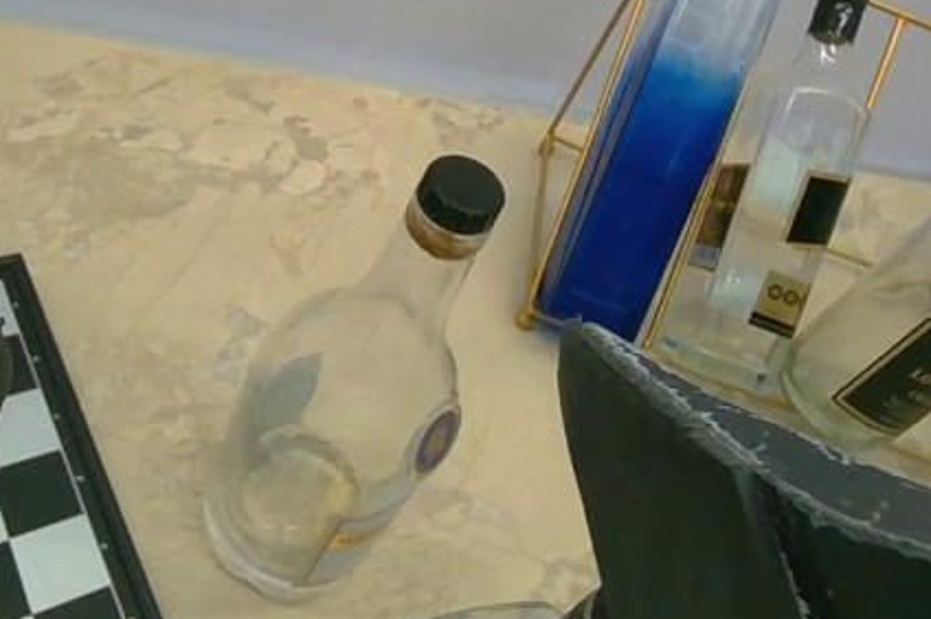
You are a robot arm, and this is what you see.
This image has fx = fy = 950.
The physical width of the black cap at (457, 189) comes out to 0.027m.
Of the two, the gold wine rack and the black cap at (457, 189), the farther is the gold wine rack.
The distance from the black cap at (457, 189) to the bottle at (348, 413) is 0.105m.
